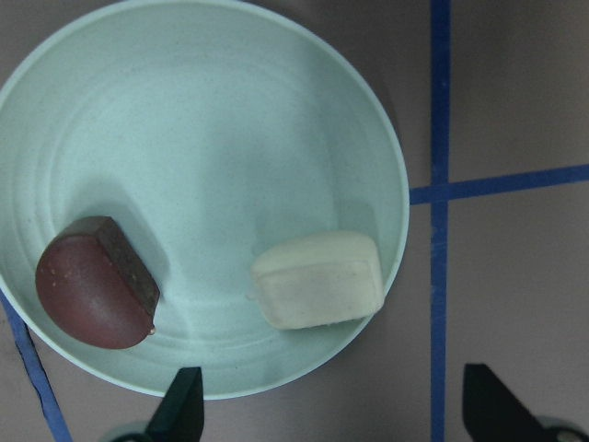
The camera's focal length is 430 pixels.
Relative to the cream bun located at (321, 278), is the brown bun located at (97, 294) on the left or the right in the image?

left

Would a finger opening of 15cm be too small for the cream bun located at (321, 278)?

No.

